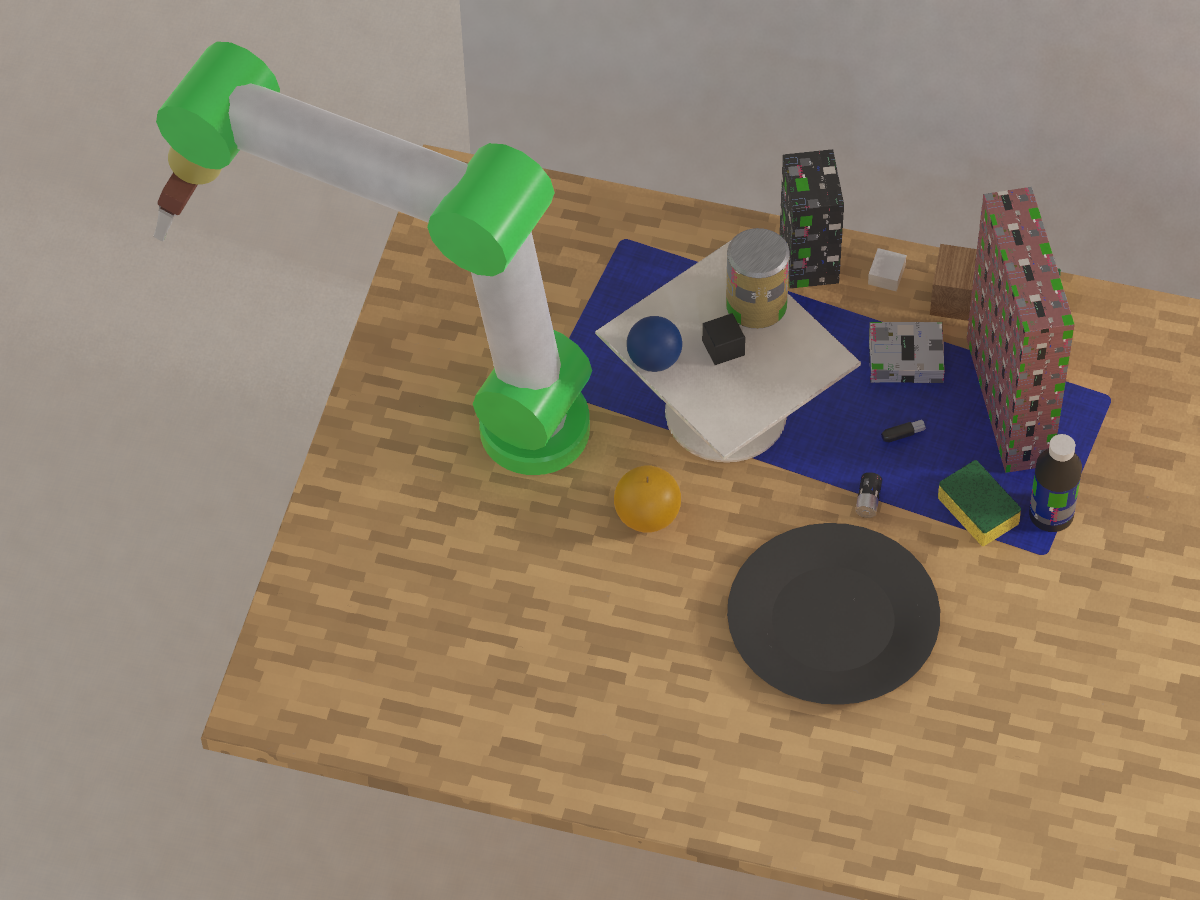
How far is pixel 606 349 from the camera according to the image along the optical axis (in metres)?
4.530

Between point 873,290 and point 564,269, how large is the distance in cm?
39.2

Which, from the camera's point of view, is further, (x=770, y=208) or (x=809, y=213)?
(x=770, y=208)

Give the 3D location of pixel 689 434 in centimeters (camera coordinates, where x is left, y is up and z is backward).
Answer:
(-11.0, 1.9, -444.6)

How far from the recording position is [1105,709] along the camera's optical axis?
166.56 inches

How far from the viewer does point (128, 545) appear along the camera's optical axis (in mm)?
5184

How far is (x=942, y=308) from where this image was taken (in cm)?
453.7

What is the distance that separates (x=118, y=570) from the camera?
516.1 centimetres

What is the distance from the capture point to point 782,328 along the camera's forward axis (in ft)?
14.338

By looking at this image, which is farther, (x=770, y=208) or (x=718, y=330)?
(x=770, y=208)

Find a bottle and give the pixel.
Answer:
(1055, 485)

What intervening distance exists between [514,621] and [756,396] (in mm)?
393

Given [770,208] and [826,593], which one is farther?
[770,208]

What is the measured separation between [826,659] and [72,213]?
1.756 meters

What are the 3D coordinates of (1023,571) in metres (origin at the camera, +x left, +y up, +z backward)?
(-0.507, -0.145, -4.339)

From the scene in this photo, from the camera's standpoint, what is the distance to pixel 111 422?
17.403 feet

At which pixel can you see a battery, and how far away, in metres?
(868, 495), 4.371 metres

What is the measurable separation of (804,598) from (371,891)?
34.75 inches

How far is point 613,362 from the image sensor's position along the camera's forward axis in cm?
451.9
